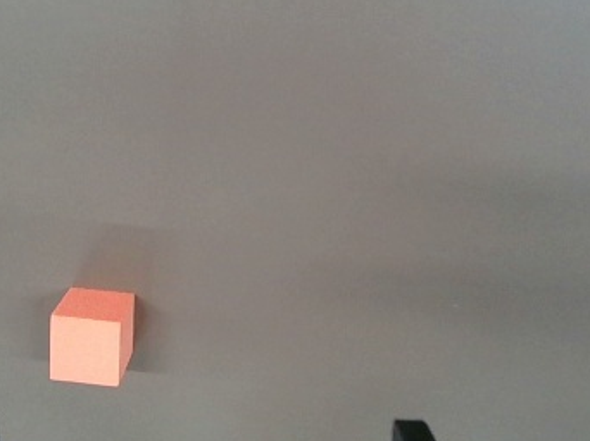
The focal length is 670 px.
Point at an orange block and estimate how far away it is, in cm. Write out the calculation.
Location: (92, 336)
Endpoints: (86, 383), (96, 288)
Size in pixels = √((96 − 86)² + (383 − 288)²) = 96 px
Real size ≈ 8.3 cm
Depth = focal length × real size ÷ size in pixels = 670 × 8.3 ÷ 96 = 57.9 cm
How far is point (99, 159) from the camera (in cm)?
58.2
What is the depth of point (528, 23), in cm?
53.7
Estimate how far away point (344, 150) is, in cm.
57.2
